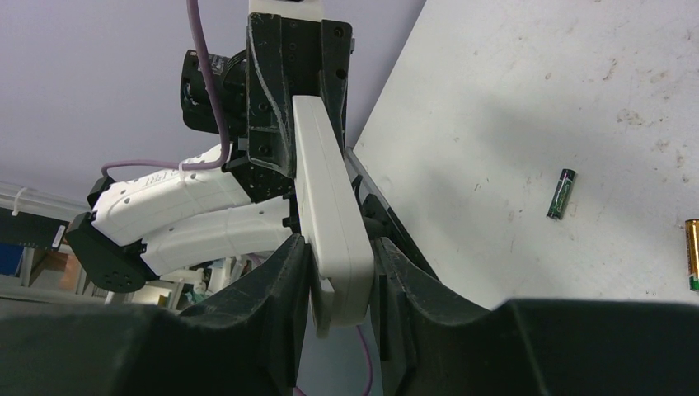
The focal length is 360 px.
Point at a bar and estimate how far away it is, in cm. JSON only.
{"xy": [326, 198], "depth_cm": 14.8}
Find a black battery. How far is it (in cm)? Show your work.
Pixel: (561, 194)
Edge pixels: (553, 219), (570, 170)
Size in the image = sqrt((570 - 553)^2 + (219 - 170)^2) = 52 px
Physical size ≈ 4.3 cm
Distance = focal length * physical size / size in the image = 360 * 4.3 / 52 = 29.8 cm
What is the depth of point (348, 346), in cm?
52.2
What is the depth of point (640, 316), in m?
0.03
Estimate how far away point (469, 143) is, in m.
0.43
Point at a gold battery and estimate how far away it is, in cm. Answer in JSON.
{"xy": [692, 254], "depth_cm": 21.3}
